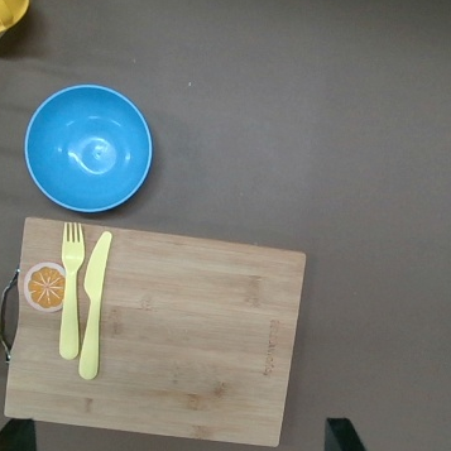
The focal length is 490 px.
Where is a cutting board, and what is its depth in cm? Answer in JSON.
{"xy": [201, 311], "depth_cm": 57.7}
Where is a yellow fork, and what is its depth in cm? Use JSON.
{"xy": [72, 235], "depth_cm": 56.1}
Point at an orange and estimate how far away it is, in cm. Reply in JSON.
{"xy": [44, 282], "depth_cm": 56.5}
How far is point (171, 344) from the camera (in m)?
0.578
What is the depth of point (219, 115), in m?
0.578
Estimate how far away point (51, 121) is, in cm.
53.1
